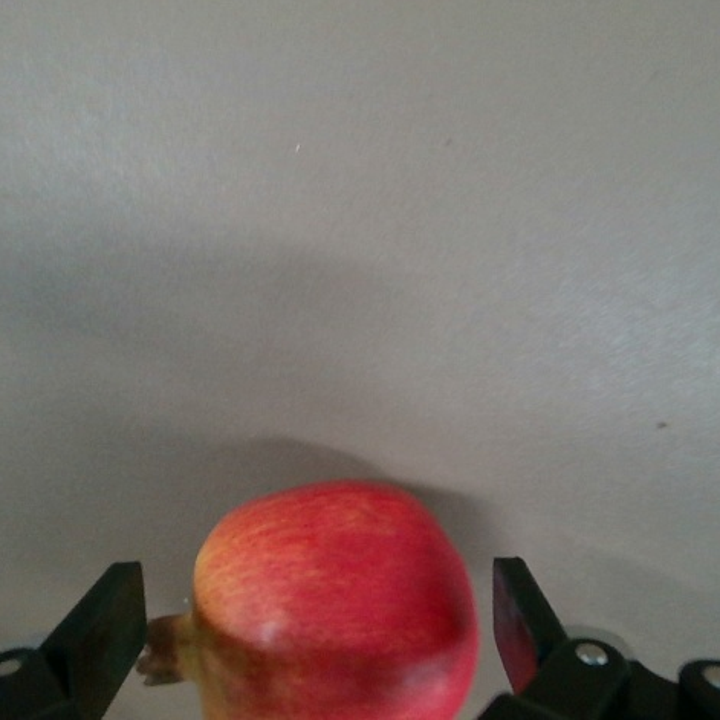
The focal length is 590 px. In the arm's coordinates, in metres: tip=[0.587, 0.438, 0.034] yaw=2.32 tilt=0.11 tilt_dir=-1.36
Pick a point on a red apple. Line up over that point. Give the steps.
Red apple: at (332, 598)
Where the gripper would land: (319, 570)
Offset right in the picture: about 0.008 m
Offset up in the picture: about 0.007 m, ignoring height (the point only appears below the landing spot because of the viewpoint)
Picture right, in the arm's axes = (cos(yaw), sin(yaw)) = (cos(2.32), sin(2.32)) = (-0.681, 0.732)
Picture up, in the arm's axes = (-sin(yaw), cos(yaw)) = (-0.732, -0.681)
Move = offset right * picture right + offset up * picture up = 0.008 * (-0.681, 0.732) + 0.007 * (-0.732, -0.681) = (-0.011, 0.001) m
Goal = tip + move = (0.587, 0.438) + (-0.011, 0.001) = (0.576, 0.439) m
Length of the move = sqrt((-0.011)^2 + 0.001^2) = 0.011 m
Already lined up (within 0.02 m)? 0.011 < 0.02, so yes
